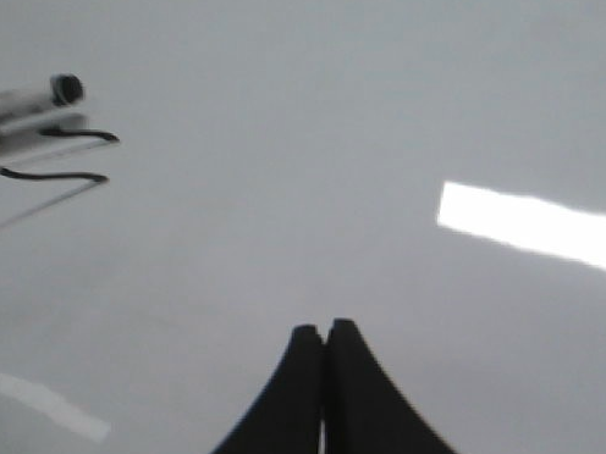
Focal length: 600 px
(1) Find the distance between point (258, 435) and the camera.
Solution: 7.8 cm
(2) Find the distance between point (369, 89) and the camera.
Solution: 27.4 cm
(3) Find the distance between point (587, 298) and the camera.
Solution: 21.0 cm
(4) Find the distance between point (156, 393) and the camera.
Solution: 23.3 cm
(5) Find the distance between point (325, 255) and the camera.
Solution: 24.2 cm
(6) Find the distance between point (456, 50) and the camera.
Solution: 27.1 cm
